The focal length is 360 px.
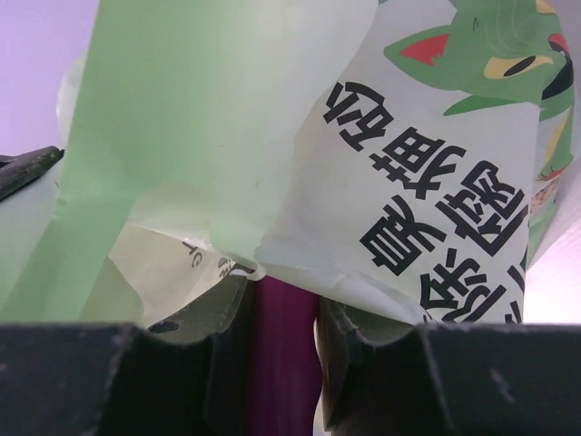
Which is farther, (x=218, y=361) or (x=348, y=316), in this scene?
(x=348, y=316)

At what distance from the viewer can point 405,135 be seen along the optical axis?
0.129 meters

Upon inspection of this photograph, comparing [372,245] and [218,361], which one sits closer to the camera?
[218,361]

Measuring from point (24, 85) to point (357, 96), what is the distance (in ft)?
2.347

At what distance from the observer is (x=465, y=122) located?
12.6cm

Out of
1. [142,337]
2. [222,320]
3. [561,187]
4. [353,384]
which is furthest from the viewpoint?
[561,187]

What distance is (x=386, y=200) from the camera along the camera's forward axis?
0.118 meters

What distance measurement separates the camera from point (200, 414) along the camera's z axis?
0.191 feet

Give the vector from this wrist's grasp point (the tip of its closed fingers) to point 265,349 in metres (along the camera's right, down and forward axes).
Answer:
(-0.005, 0.020, -0.049)

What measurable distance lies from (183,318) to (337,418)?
4.1 centimetres

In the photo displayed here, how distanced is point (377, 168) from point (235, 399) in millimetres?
85

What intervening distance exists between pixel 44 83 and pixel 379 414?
789 millimetres

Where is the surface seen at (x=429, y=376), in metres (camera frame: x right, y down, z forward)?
(0.013, 0.015, 0.034)

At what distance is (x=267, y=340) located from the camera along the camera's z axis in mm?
102

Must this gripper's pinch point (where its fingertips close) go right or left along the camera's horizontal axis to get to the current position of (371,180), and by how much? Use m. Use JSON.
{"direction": "right", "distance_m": 0.030}

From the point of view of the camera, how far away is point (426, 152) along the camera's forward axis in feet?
0.406

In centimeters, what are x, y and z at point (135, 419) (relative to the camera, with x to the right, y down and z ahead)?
(-1.6, 2.1, 3.7)

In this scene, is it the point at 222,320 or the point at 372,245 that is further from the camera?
the point at 372,245

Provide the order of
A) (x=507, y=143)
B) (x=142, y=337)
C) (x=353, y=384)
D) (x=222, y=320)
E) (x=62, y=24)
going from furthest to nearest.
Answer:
1. (x=62, y=24)
2. (x=507, y=143)
3. (x=222, y=320)
4. (x=353, y=384)
5. (x=142, y=337)

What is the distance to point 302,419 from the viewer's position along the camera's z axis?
0.095m

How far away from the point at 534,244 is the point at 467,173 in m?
0.169

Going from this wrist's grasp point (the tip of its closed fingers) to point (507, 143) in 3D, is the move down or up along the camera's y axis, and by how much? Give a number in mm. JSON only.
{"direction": "up", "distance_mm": 43}

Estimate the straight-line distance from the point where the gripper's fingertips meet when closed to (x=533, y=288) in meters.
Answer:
0.218

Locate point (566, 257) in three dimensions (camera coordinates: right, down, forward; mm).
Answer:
(186, 26, 237)

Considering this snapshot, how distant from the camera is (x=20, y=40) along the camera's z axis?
1.885 feet

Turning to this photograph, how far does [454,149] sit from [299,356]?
8.6 centimetres

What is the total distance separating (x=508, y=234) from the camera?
112 mm
